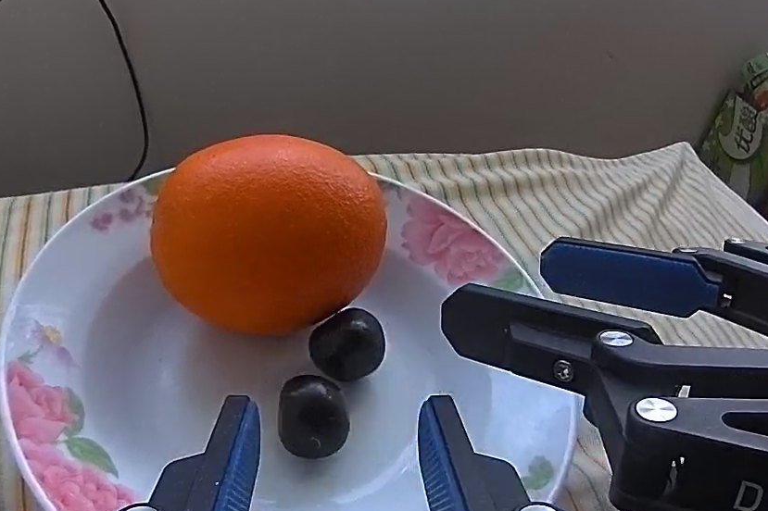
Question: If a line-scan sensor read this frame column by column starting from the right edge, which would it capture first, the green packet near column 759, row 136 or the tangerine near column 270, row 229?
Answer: the green packet

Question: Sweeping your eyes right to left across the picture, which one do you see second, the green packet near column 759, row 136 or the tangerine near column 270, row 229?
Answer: the tangerine

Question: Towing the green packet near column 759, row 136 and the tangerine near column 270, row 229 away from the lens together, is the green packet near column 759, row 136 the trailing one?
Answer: no

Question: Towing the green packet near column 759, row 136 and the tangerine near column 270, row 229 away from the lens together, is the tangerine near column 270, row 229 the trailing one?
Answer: yes

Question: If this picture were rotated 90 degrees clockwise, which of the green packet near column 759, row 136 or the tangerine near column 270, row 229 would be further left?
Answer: the tangerine

